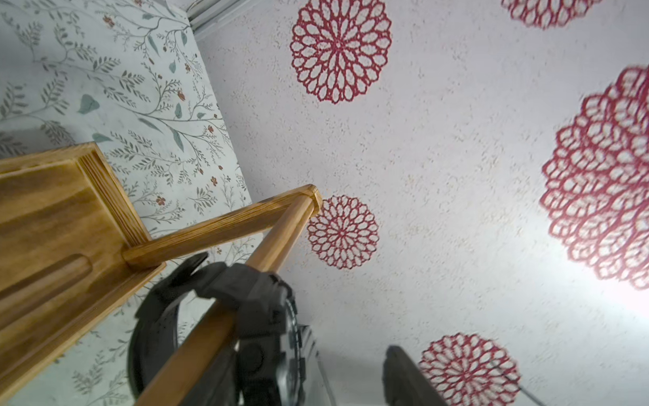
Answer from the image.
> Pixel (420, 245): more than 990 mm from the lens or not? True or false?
False
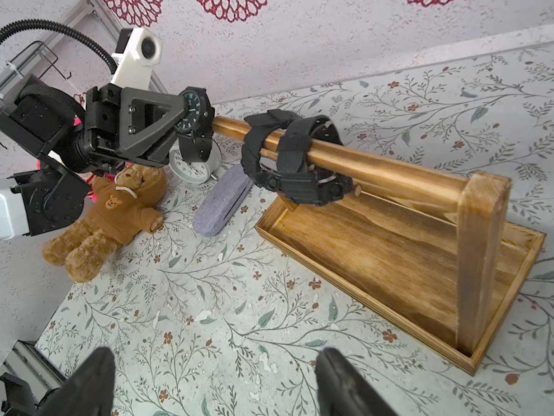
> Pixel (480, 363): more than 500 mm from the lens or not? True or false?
False
